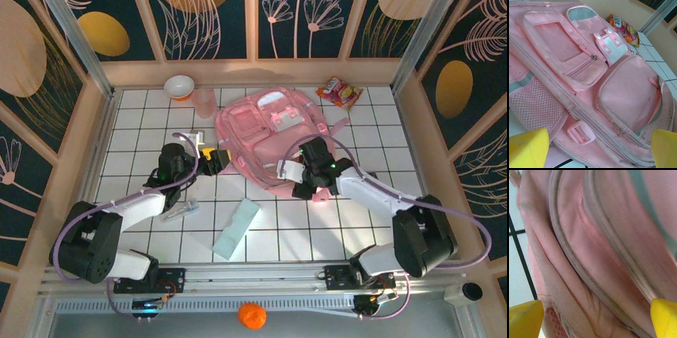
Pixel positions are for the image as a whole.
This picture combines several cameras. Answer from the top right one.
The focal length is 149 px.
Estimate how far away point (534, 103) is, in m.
0.192
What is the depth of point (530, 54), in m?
0.203
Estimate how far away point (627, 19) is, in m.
0.691
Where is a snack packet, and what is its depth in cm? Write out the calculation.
Position in the image: (626, 31)
Endpoints: (610, 14), (639, 44)
Size in the image = √((639 − 610)² + (44 − 14)²) = 42 px
True size ≈ 17.2 cm
Depth = focal length × true size / size in the image = 149 × 17.2 / 42 = 61.0 cm
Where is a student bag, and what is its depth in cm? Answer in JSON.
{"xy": [564, 48], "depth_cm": 26.7}
